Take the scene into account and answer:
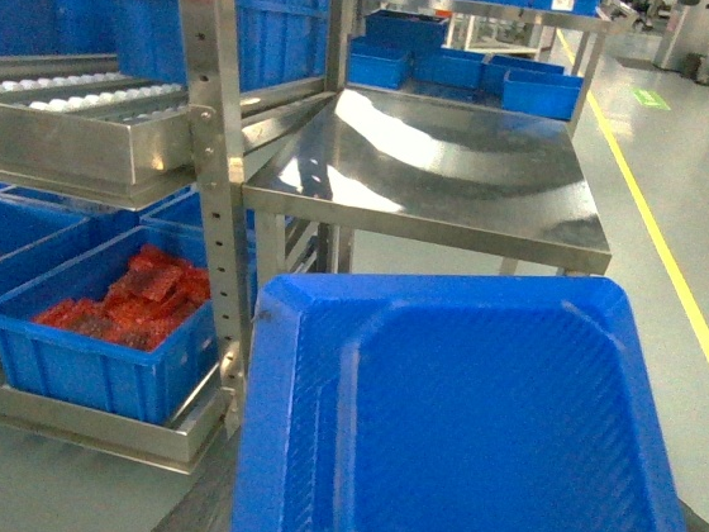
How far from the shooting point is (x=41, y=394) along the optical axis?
95.6cm

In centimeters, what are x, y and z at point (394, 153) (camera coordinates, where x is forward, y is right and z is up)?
(95.7, 7.4, 20.8)

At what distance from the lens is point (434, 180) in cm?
86.8

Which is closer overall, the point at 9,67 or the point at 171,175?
the point at 171,175

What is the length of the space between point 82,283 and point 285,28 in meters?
0.695

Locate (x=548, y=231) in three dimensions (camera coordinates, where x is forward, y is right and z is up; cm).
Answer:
(74.4, 28.6, 5.1)

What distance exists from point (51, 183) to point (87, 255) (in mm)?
543

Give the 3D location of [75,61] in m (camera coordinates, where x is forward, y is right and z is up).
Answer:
(1.096, -0.579, 0.425)

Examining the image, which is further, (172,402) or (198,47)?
(172,402)

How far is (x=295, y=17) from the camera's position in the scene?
1.116m

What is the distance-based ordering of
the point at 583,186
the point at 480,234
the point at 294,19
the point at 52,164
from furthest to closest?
the point at 294,19 → the point at 583,186 → the point at 480,234 → the point at 52,164

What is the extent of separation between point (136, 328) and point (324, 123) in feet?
1.844

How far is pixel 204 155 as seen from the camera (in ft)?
2.367

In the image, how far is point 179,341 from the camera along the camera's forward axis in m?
0.898

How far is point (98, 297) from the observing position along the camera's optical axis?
117.2cm

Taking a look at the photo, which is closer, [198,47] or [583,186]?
[198,47]

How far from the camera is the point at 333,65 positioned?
1251mm

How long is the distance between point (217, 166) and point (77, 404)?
0.536 meters

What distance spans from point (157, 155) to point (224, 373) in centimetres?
47.0

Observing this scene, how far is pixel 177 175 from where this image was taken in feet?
2.310

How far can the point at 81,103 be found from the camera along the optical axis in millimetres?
816

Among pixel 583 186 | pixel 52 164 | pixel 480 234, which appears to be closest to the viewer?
pixel 52 164

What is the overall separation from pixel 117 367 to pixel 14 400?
0.249 metres
